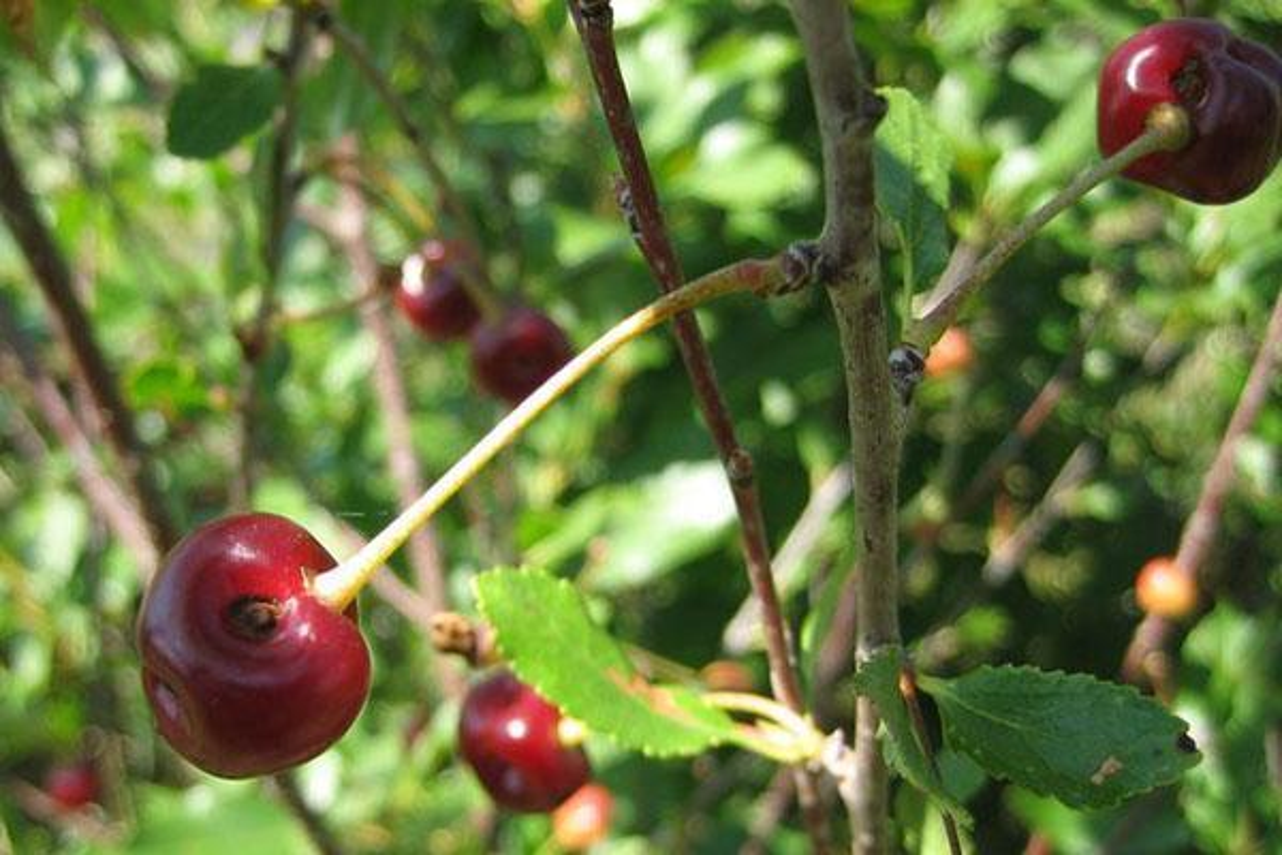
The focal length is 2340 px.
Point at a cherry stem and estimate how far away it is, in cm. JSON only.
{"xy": [530, 409], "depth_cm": 15.8}
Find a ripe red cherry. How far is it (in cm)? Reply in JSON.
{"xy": [248, 648], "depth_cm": 16.5}
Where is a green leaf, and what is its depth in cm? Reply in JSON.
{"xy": [1062, 734], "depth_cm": 16.7}
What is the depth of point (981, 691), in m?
0.171
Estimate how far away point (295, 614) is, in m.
0.166
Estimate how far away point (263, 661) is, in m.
0.165
